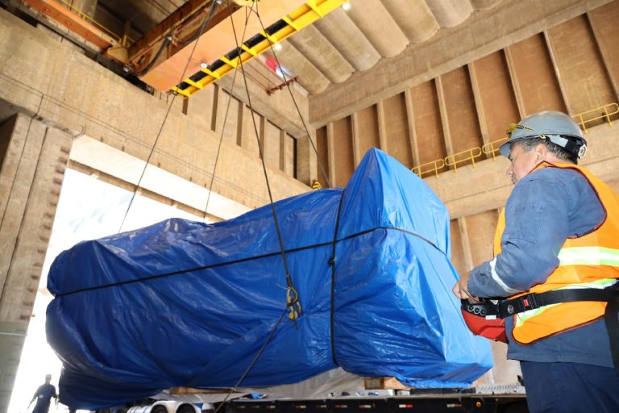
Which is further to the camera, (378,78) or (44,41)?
(378,78)

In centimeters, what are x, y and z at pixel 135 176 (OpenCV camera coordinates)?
(-365, -63, 934)

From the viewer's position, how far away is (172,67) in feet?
29.4

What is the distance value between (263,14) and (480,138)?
6679 mm

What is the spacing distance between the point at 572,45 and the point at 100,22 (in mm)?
11303

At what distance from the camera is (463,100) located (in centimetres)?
1235

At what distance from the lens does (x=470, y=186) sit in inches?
441

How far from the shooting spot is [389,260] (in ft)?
9.92

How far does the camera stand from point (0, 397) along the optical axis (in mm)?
5844

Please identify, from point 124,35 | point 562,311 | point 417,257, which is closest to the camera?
point 562,311

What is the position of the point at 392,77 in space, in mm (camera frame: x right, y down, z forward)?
(2447, -3770, 13102)

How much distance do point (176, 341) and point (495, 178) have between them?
9.28 meters

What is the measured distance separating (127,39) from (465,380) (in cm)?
934

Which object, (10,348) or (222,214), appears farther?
(222,214)

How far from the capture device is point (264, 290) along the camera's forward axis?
3518 millimetres

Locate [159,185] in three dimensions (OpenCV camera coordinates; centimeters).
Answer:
(-328, -45, 973)

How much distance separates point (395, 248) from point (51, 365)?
57.6 feet

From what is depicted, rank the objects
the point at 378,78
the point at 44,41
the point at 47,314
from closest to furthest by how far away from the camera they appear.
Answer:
the point at 47,314
the point at 44,41
the point at 378,78

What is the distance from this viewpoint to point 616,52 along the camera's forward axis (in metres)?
10.2

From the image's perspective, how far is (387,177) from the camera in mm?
3391

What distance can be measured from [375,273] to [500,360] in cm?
877

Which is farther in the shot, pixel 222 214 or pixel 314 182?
pixel 314 182

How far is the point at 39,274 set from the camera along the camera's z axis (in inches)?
266
